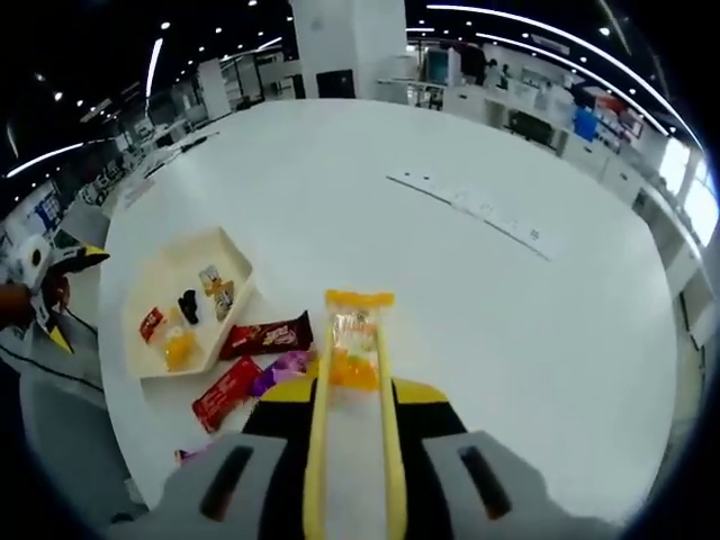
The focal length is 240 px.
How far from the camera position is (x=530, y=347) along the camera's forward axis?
0.585 ft

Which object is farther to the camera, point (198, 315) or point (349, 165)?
point (349, 165)

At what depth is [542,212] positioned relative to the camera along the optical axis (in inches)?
11.96

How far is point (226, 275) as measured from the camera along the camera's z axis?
256 mm

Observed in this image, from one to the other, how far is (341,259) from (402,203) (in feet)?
0.439

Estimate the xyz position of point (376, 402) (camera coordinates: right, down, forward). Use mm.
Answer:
(17, 101, 169)

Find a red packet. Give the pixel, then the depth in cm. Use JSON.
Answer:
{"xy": [226, 393], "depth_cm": 16.5}

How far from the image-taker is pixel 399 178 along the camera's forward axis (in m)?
0.372

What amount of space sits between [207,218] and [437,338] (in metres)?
0.405

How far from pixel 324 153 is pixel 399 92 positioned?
114.07 inches

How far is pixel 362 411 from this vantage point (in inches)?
6.52

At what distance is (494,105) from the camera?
1.518 meters

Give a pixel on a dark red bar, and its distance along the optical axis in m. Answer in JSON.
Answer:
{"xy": [267, 334], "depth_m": 0.200}

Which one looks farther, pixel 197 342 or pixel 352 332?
pixel 197 342

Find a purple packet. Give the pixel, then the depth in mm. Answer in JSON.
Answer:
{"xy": [281, 366], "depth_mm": 177}

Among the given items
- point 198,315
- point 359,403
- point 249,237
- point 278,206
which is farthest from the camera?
point 278,206

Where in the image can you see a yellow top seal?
(360, 299)

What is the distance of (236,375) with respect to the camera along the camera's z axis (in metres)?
0.175

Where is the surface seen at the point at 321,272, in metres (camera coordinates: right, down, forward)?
(-0.037, -0.003, 0.256)

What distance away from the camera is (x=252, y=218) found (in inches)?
13.18

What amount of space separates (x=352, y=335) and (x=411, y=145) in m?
0.485
